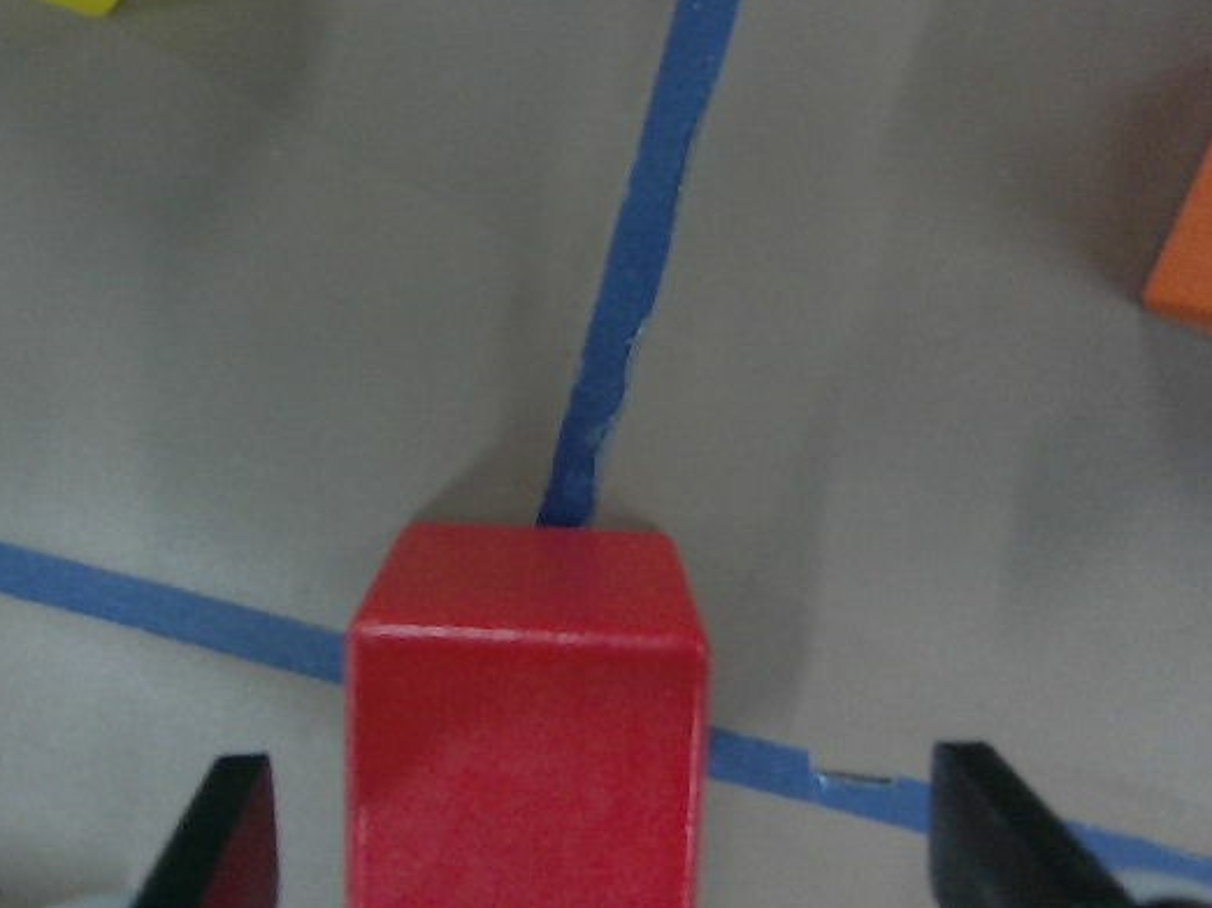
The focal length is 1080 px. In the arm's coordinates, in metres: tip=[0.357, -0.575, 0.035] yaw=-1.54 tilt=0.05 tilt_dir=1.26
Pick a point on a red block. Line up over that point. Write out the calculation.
Red block: pixel (530, 744)
Where the gripper would land: (595, 771)
Gap right in the image ≈ -0.009 m
Gap up in the image ≈ 0.010 m
Image right, in the arm's axes = (cos(yaw), sin(yaw)) = (cos(-1.54), sin(-1.54)) = (0.031, -1.000)
Image up, in the arm's axes = (-sin(yaw), cos(yaw)) = (1.000, 0.031)
Move = gap right × image right + gap up × image up = -0.009 × (0.031, -1.000) + 0.010 × (1.000, 0.031) = (0.010, 0.009) m
Goal = tip + move = (0.357, -0.575) + (0.010, 0.009) = (0.367, -0.566) m
Distance to move = √(0.010² + 0.009²) = 0.013 m
Lined up already (within 0.02 m)? 0.013 < 0.02, so yes
